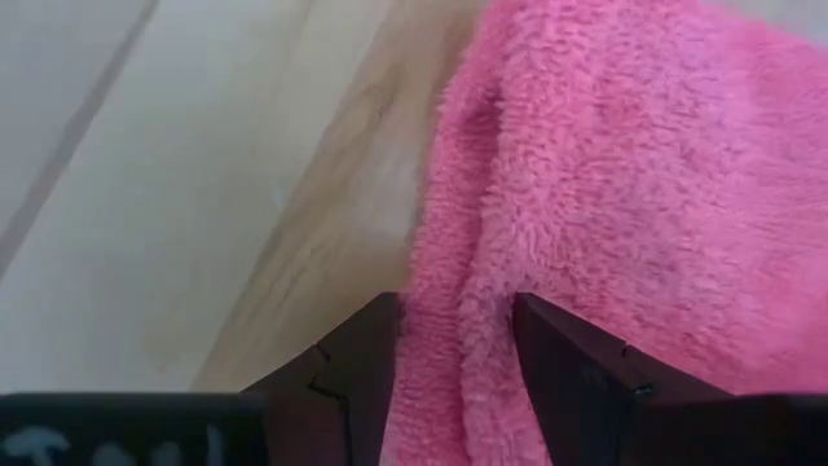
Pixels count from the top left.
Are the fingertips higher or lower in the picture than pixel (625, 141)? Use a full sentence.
In the picture, the fingertips appear lower than pixel (625, 141).
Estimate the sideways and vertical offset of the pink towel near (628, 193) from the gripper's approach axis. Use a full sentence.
The gripper should go 4.3 cm to the right and 2.8 cm up.
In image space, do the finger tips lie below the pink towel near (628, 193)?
Yes.
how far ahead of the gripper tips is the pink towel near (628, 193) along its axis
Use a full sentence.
The forward offset of the pink towel near (628, 193) from the gripper's fingertips along the tool axis is 0.8 cm.
